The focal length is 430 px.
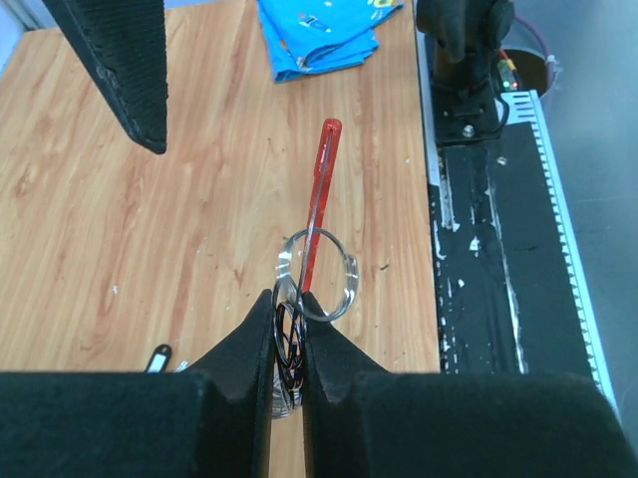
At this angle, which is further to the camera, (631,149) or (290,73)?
(290,73)

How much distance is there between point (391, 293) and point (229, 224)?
0.201 metres

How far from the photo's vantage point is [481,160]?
1.590 ft

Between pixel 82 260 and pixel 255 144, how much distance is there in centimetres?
25.9

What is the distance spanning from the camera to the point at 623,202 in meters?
0.437

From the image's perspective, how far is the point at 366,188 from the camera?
19.41 inches

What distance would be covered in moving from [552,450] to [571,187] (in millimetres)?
490

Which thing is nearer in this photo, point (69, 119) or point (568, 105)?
point (568, 105)

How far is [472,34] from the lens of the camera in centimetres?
43.8

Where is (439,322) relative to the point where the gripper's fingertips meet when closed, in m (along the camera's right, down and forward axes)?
(0.124, 0.059, 0.266)

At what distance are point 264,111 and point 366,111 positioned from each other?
13.6cm

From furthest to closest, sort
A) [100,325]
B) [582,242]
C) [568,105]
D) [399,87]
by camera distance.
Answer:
[399,87] → [568,105] → [100,325] → [582,242]

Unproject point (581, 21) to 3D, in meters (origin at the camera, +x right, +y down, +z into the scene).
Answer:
(0.328, -0.273, 0.559)

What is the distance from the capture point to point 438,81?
52.5 cm

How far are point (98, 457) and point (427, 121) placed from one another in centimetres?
53.8

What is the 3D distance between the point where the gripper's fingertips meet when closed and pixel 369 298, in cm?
29.2

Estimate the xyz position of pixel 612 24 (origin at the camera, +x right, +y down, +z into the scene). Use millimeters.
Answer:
(358, -263, 548)

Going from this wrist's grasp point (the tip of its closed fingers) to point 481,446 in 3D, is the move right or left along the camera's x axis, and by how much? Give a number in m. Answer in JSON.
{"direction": "right", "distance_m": 0.022}

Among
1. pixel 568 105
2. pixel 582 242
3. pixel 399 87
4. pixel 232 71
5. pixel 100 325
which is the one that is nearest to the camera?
pixel 582 242

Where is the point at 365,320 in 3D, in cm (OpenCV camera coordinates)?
(4.4, 7.9, 42.1)

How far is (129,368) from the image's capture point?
0.433 meters

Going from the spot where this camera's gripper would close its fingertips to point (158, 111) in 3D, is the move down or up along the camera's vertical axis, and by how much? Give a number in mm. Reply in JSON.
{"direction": "up", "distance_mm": 55}

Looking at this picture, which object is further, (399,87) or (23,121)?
(23,121)

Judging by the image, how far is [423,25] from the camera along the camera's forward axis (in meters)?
0.456

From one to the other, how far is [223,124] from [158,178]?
0.114 m

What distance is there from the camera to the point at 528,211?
1.465 feet

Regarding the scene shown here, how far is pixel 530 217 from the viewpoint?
0.443 m
